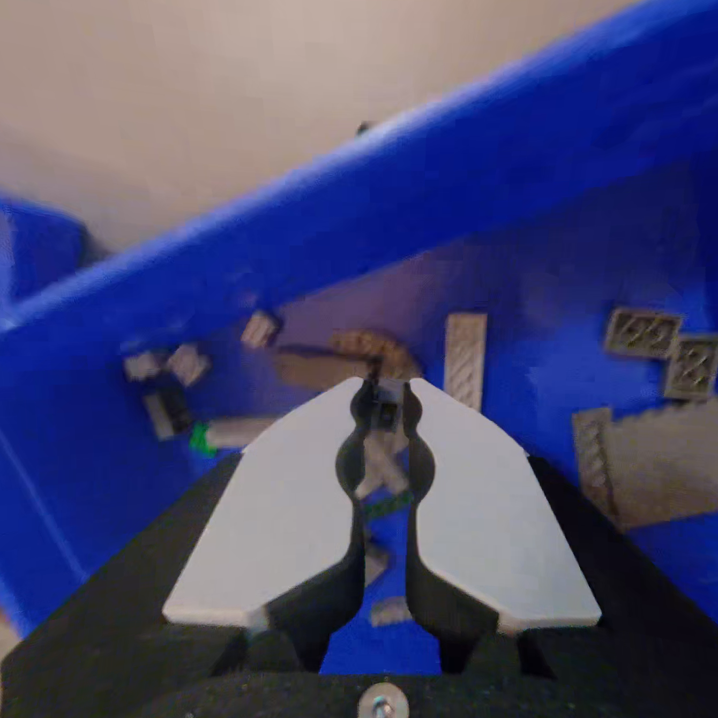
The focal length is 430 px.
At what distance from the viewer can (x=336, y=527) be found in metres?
0.074

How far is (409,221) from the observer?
0.462 ft

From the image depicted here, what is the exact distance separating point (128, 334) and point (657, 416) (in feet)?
0.705

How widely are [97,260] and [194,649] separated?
0.234 meters

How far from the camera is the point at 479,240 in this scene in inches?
7.17

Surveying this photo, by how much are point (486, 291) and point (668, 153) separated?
7.3 centimetres

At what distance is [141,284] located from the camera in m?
0.126

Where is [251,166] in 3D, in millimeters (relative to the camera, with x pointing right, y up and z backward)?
(-46, 83, -208)

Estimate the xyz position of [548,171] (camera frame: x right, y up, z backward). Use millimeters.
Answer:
(56, 54, -131)

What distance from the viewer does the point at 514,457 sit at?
9.0 centimetres

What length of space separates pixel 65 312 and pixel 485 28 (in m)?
0.172

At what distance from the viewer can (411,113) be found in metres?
0.089

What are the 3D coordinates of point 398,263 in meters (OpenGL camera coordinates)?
(0.018, 0.040, -0.194)

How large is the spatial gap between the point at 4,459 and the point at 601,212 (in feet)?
0.822

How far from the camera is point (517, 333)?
0.184 metres

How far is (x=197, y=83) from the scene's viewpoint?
0.208 m

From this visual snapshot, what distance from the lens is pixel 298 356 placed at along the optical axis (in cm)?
20.6

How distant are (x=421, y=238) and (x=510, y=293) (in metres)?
0.047
